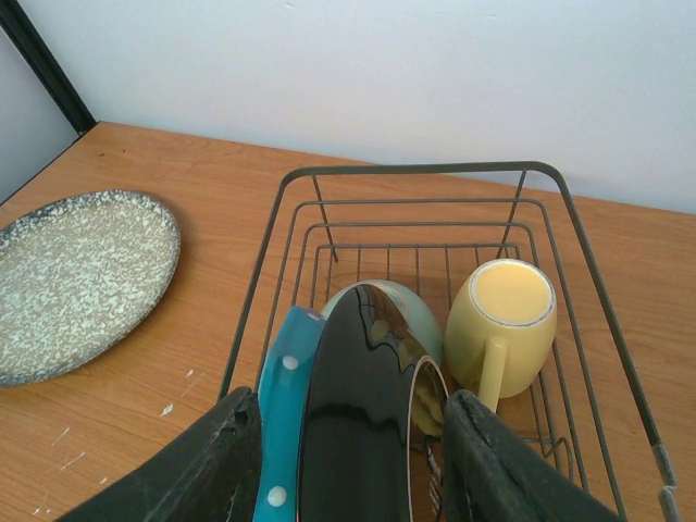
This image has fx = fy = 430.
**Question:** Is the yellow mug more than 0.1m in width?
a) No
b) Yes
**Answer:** a) No

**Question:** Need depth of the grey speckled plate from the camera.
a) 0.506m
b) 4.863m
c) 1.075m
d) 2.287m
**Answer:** a) 0.506m

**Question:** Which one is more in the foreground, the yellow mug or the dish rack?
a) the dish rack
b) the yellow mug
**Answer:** b) the yellow mug

